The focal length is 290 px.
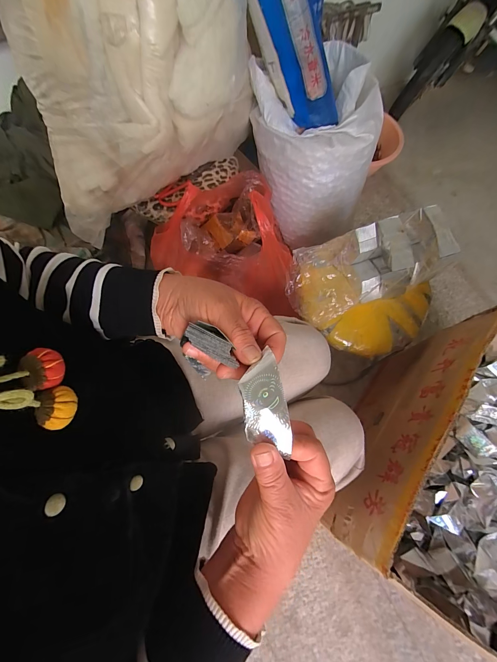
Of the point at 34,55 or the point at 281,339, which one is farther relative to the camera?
the point at 34,55

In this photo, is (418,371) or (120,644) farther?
(418,371)

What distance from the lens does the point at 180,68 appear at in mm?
442

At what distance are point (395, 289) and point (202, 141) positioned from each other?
0.50m

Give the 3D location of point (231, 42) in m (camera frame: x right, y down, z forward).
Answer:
(-0.028, -0.473, 0.471)

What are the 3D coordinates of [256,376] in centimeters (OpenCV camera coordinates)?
(0.6, 3.6, 22.6)

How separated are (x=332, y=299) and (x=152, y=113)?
17.08 inches

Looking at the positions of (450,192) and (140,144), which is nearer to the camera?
(140,144)

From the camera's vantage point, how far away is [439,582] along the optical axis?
1.488 ft

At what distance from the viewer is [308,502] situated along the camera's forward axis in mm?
230

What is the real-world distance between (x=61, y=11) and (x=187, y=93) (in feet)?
0.59

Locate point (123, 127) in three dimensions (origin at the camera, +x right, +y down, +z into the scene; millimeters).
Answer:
(-214, -348, 493)

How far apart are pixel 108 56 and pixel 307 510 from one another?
24.74 inches

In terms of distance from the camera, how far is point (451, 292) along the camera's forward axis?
3.343ft

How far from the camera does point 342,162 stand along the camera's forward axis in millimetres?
650

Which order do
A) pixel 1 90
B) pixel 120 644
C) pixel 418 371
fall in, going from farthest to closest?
1. pixel 1 90
2. pixel 418 371
3. pixel 120 644

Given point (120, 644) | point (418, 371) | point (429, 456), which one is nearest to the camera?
point (120, 644)

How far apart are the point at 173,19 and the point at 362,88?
46.6 centimetres

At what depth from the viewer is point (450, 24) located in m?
1.03

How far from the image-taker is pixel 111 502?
20.8 centimetres

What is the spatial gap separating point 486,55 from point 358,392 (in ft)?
5.21

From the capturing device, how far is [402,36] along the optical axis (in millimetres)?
1210

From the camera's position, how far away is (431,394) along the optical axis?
510 millimetres
